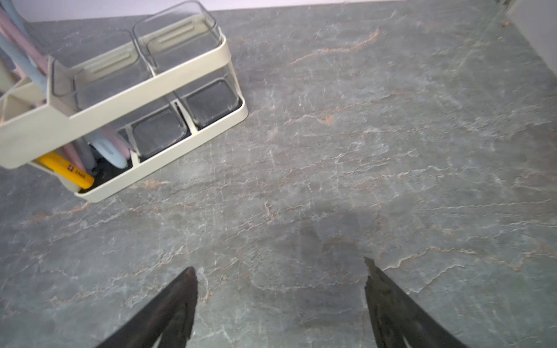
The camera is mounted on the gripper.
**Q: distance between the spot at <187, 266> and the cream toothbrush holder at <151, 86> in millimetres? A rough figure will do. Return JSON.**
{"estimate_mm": 169}

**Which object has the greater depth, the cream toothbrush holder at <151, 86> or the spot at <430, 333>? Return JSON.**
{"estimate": "cream toothbrush holder at <151, 86>"}

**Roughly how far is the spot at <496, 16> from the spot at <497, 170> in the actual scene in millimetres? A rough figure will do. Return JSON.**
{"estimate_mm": 318}

